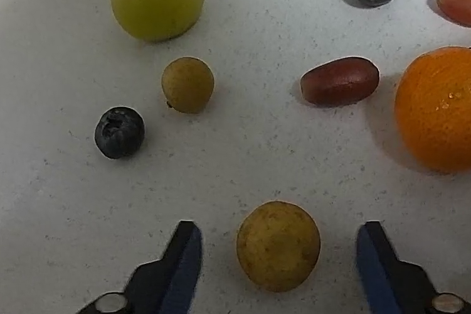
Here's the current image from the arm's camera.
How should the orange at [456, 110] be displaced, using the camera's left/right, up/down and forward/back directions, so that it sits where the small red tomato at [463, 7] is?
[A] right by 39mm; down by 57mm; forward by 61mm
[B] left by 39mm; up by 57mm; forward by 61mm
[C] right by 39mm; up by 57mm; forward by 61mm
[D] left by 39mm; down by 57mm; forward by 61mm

C

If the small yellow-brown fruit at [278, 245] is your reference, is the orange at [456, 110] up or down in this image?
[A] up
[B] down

A

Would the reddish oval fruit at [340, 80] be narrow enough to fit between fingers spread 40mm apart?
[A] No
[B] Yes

B

